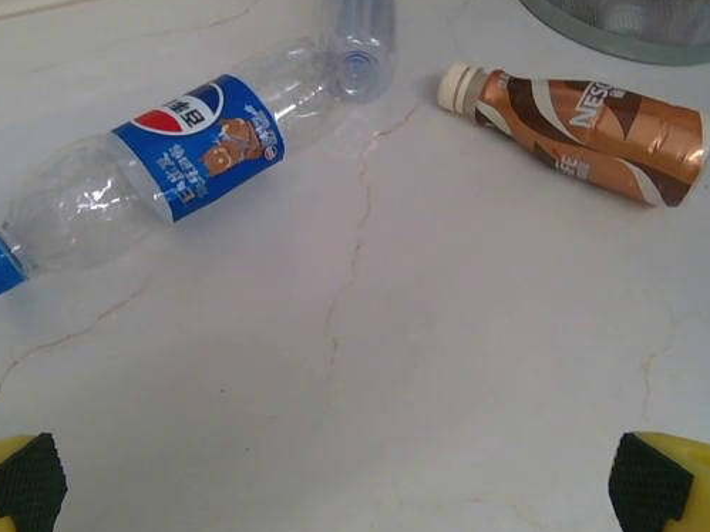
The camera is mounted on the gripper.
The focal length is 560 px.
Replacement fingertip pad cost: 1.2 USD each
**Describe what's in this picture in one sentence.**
A clear Pepsi bottle with a blue label, a brown Nescafe bottle and part of another clear plastic item lie on a white surface with thin brownish veins, with black and yellow gripper fingertips at the bottom corners.

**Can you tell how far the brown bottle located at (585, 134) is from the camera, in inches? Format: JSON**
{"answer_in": 12.9}

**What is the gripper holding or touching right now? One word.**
Nothing

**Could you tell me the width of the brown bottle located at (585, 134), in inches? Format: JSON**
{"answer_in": 2.2}

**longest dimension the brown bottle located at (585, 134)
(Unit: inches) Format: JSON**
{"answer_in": 6.5}

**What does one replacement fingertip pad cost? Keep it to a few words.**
1.2 USD each

